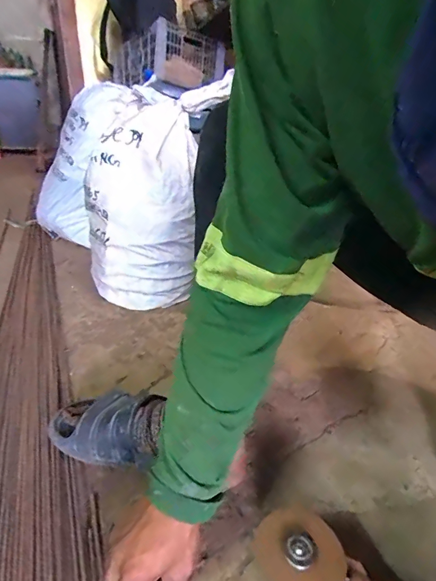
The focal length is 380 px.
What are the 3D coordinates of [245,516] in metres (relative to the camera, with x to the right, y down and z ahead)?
(0.035, 0.281, 0.476)

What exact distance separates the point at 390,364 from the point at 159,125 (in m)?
0.681

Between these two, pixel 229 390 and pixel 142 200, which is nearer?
pixel 229 390

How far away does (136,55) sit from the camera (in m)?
1.449

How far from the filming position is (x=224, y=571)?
1.371 ft

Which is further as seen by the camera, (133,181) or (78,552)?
(133,181)

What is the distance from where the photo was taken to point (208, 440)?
0.360 metres

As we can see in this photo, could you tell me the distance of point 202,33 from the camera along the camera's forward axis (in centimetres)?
140.3

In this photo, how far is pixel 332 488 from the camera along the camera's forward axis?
0.510 m

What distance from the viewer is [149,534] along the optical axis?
0.357 m

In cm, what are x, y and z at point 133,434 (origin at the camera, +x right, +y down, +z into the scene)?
(-10.7, 18.3, 48.7)

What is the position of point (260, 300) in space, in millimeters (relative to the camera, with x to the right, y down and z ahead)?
(36, 9, 325)

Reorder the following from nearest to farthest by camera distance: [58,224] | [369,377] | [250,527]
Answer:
[250,527]
[369,377]
[58,224]

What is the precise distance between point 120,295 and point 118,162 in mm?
303

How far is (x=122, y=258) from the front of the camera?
2.821ft

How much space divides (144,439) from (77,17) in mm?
1840

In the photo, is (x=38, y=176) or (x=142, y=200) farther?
(x=38, y=176)

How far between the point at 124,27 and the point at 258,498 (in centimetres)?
161.6

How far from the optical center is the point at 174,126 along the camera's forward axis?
0.822m

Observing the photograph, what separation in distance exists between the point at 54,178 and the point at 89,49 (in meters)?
0.923

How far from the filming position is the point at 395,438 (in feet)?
1.946

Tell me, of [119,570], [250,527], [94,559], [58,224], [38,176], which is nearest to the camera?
[119,570]

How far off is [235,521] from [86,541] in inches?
6.86
